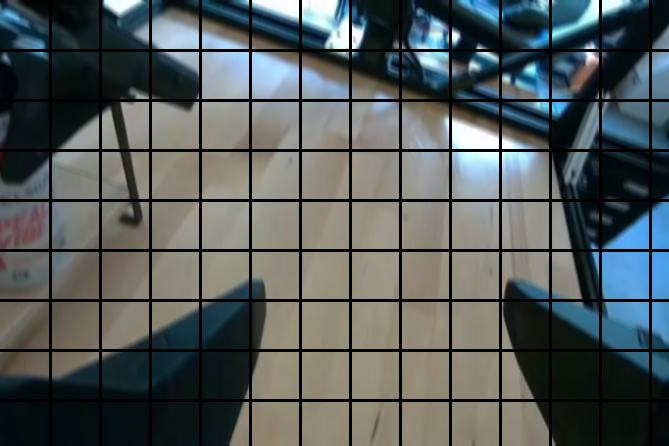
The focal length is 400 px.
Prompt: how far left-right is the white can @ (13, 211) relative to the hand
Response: 21.6 cm left

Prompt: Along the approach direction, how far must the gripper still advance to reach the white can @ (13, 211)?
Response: 13.7 cm

